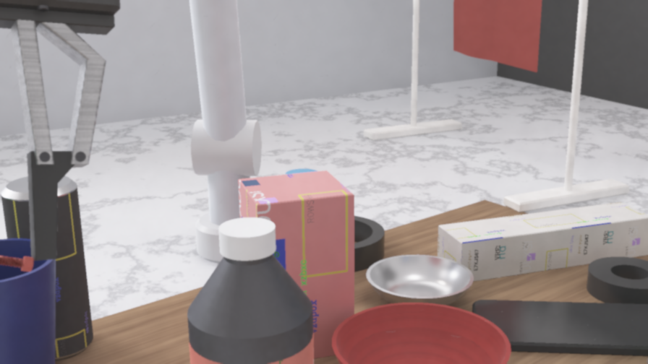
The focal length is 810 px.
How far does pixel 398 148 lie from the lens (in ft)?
3.904

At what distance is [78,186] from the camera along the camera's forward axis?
102.9cm

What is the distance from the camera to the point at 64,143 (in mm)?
1241

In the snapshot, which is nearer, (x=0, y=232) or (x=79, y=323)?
(x=79, y=323)

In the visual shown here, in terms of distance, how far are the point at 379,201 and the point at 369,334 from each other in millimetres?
370

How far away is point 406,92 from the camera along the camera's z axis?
1592 mm

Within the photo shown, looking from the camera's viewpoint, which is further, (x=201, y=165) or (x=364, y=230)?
(x=364, y=230)

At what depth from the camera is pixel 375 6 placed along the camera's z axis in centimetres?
156.4

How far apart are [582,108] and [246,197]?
0.999 metres

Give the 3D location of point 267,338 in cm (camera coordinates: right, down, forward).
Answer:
(-2.9, 8.0, 41.5)

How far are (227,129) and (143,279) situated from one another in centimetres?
16.0

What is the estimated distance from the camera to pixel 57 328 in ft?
1.962

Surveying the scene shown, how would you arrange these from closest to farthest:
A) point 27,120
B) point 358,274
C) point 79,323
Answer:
point 27,120, point 79,323, point 358,274

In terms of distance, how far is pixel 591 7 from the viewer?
58.95 inches

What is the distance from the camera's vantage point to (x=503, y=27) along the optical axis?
1042mm

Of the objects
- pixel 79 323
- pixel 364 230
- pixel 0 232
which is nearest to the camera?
pixel 79 323

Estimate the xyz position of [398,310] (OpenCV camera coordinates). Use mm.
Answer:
(57, 98, 613)

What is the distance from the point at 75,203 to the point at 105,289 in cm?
16.3

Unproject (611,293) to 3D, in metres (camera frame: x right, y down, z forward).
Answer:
(0.244, 0.095, 0.686)

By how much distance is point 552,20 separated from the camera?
1588 millimetres

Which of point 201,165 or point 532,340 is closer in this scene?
point 532,340

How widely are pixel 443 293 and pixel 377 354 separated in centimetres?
13.1

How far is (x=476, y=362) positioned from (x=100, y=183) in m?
0.625
